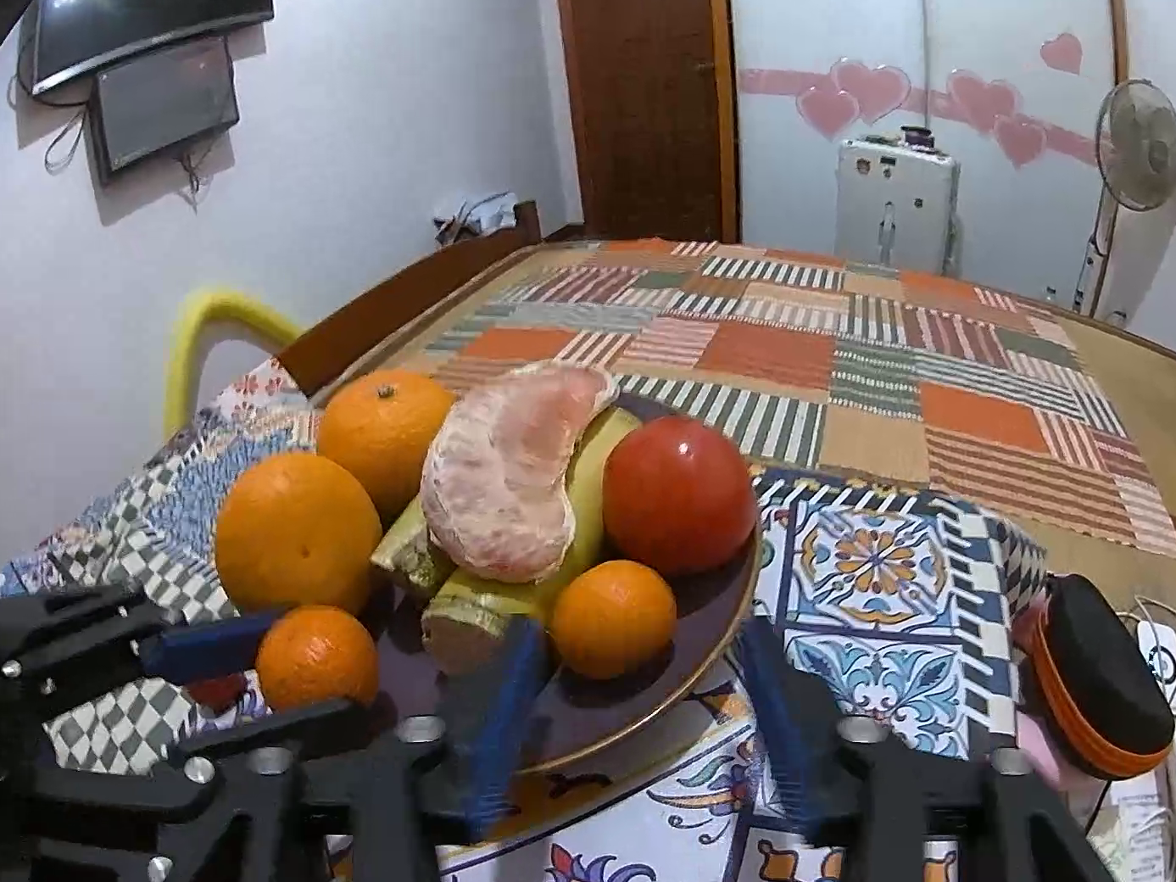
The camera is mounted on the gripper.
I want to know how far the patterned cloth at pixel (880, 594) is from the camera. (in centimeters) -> The patterned cloth at pixel (880, 594) sits about 17cm away.
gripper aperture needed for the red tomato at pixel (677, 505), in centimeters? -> Around 5cm across.
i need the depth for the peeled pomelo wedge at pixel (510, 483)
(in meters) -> Somewhere near 0.14m.
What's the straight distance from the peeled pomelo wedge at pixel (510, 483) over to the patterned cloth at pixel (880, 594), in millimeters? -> 133mm
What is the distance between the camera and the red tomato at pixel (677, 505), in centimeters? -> 15cm or so.
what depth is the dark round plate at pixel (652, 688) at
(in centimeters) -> 13cm.
